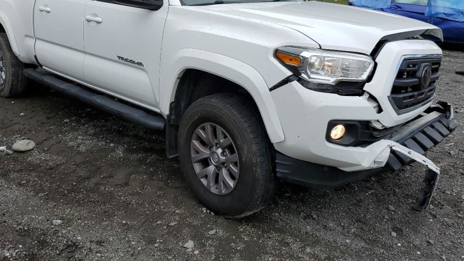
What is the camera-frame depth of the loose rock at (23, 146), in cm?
426.2
